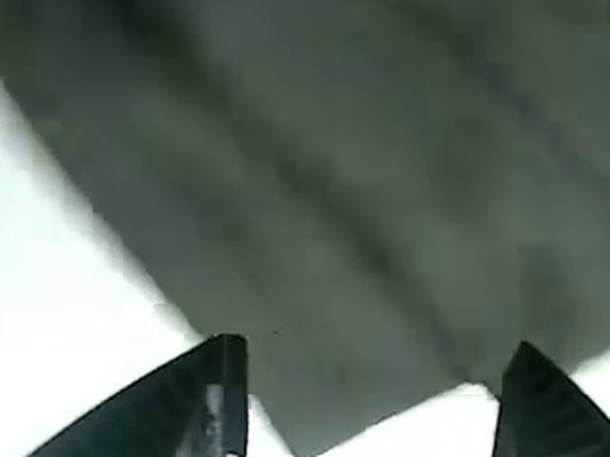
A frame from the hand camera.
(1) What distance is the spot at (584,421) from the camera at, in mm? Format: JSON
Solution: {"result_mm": 111}
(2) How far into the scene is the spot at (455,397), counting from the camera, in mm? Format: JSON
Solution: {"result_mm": 191}
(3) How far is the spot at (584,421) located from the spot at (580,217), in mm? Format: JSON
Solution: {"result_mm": 65}
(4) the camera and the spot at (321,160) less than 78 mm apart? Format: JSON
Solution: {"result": false}
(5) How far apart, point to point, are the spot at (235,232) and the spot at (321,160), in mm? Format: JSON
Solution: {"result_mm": 23}
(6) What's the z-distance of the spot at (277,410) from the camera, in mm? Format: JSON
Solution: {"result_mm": 192}
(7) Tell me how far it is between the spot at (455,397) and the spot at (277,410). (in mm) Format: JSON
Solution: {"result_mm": 39}
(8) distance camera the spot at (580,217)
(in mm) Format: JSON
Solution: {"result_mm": 167}
